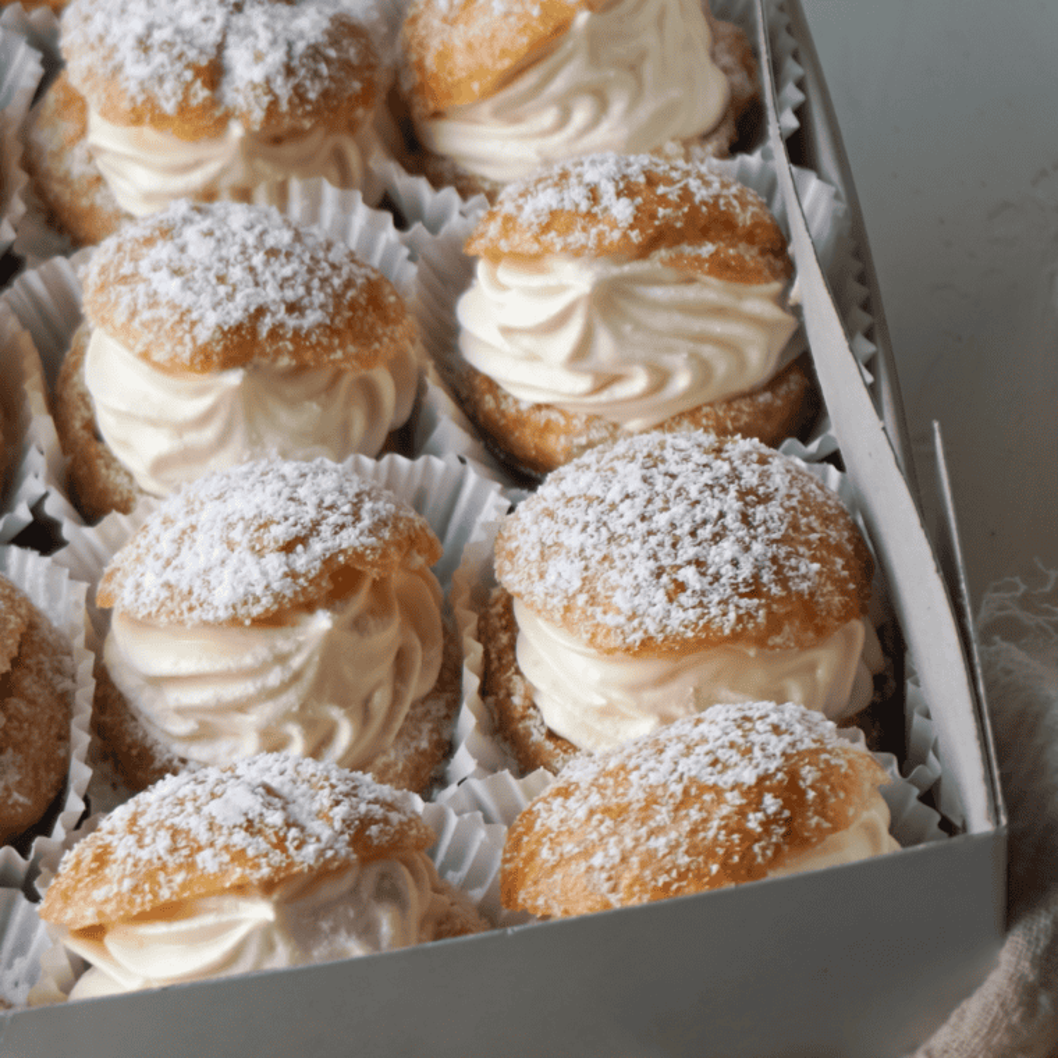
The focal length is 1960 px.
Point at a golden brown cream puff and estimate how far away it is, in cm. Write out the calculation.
Position in the image: (249, 879)
Endpoints: (41, 908), (425, 858)
Size in the image = √((425 − 41)² + (908 − 858)²) = 387 px
Real size ≈ 5.3 cm
Depth = focal length × real size / size in the image = 1960 × 5.3 / 387 = 26.8 cm
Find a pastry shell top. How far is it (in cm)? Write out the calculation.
Position in the image: (230, 837)
Endpoints: (49, 887), (408, 795)
Size in the image = √((408 − 49)² + (887 − 795)²) = 371 px
Real size ≈ 5.1 cm
Depth = focal length × real size / size in the image = 1960 × 5.1 / 371 = 26.9 cm
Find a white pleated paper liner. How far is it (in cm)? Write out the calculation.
Position in the image: (480, 721)
Endpoints: (464, 659), (915, 688)
Size in the image = √((915 − 464)² + (688 − 659)²) = 452 px
Real size ≈ 7.7 cm
Depth = focal length × real size / size in the image = 1960 × 7.7 / 452 = 33.4 cm
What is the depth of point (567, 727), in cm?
32.3
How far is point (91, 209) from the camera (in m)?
0.424
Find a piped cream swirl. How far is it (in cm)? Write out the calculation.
Position in the image: (266, 927)
Endpoints: (71, 950), (439, 894)
Size in the image = √((439 − 71)² + (950 − 894)²) = 372 px
Real size ≈ 5.1 cm
Depth = focal length × real size / size in the image = 1960 × 5.1 / 372 = 26.9 cm
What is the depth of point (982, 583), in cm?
43.2
